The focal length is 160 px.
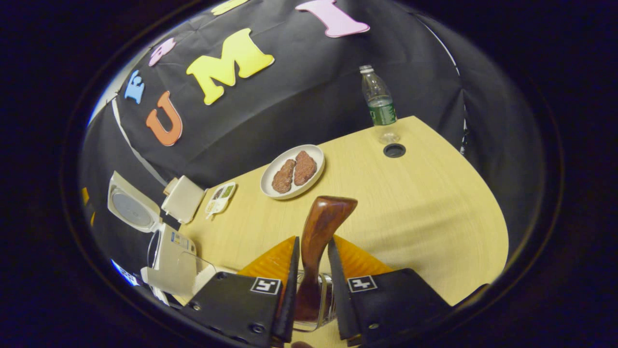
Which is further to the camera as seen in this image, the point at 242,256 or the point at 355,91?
the point at 355,91

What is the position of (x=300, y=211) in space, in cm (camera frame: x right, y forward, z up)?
(-2.0, 31.6, -8.0)

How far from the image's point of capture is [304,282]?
0.111 metres

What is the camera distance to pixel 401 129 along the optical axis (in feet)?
1.151

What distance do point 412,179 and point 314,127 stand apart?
414mm

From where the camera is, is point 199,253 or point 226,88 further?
point 226,88

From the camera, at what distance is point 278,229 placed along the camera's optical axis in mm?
304

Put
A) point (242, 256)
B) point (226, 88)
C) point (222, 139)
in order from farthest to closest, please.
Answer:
point (222, 139) > point (226, 88) > point (242, 256)

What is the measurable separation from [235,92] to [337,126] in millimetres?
428

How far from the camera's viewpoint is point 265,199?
1.326 ft

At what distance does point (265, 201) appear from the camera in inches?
15.69

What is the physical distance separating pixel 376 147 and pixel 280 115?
0.364 m

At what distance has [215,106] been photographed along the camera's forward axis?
48.8 centimetres

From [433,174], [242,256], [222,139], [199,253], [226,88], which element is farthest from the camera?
[222,139]

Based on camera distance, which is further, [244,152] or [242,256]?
[244,152]

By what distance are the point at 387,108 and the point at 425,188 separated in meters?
0.201

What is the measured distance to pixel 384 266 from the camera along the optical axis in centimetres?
8.1

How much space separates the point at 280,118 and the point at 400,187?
18.69 inches

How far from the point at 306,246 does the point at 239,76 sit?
2.097 ft

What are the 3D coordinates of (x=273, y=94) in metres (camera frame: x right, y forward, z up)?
(-0.128, 0.466, 0.335)

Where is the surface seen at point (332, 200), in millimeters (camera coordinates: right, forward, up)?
(14, 93, -16)

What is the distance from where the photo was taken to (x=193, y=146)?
59.9 cm

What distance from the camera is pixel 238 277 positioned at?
0.064m
